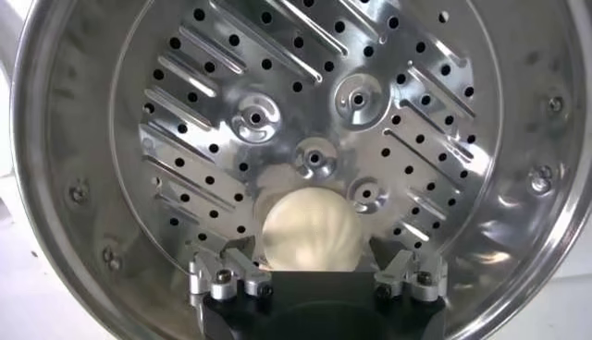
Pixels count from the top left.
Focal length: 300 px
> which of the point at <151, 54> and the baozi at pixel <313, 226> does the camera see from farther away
The baozi at pixel <313, 226>.
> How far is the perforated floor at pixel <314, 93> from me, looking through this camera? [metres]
0.208 m.
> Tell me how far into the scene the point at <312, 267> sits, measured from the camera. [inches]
8.9 in.
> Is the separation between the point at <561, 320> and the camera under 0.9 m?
Yes.
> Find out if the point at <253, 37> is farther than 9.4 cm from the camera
Yes.
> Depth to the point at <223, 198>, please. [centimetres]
22.9 cm.
